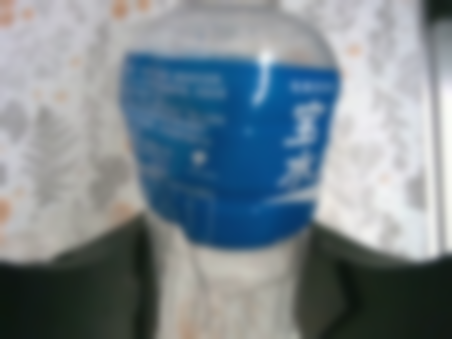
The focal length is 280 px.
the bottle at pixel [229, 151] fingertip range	91 mm
